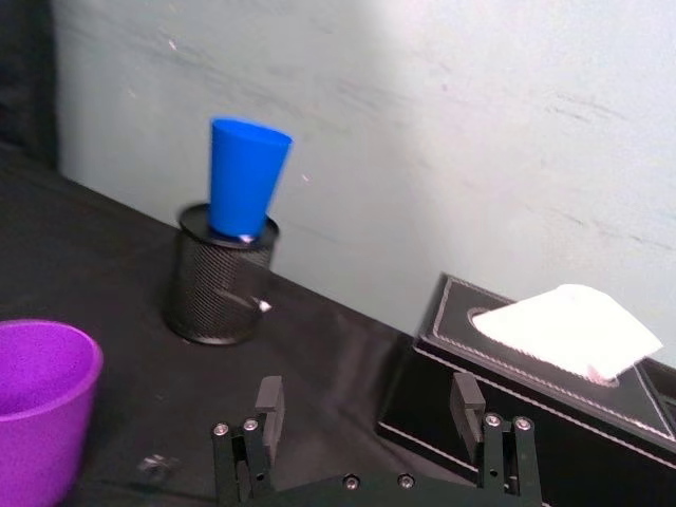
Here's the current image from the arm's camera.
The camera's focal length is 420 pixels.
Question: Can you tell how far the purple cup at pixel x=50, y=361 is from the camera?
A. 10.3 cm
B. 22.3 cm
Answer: B.

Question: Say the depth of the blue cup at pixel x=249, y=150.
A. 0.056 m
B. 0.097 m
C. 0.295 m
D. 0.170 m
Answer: C.

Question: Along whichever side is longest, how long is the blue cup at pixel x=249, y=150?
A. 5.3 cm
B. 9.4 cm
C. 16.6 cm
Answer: B.

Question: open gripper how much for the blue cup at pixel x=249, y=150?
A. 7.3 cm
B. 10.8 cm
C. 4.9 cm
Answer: C.

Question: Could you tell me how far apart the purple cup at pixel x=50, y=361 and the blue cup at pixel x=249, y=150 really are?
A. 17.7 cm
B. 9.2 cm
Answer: A.

